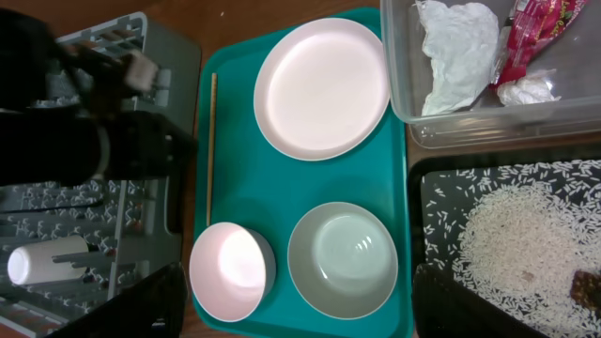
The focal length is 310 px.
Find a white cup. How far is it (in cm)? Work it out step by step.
Location: (34, 268)
Opposite edges: (44, 241), (51, 281)
Apparent size = √((51 - 44)² + (281 - 241)²) = 41 px
Real size ≈ 6.4 cm
Distance from the camera = focal length · real size / apparent size = 310 · 6.4 / 41 = 48.4 cm
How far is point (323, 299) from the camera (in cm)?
34.4
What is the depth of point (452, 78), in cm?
30.0
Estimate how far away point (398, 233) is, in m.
0.339
